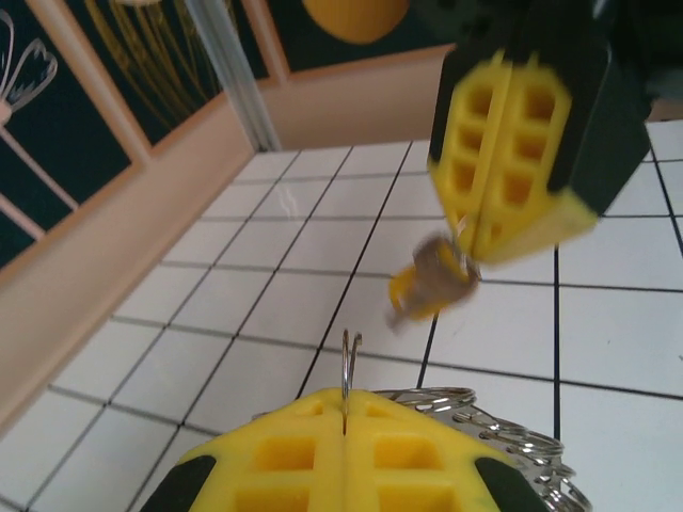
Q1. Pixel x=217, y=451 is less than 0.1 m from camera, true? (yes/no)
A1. yes

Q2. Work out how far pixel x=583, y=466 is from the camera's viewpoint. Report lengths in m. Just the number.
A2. 0.266

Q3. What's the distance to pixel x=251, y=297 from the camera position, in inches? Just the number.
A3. 19.0

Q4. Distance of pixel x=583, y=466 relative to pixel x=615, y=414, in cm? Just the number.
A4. 4.5

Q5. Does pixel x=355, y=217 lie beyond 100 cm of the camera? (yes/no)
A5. no

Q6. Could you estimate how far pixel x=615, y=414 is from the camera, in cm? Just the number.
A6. 28.4

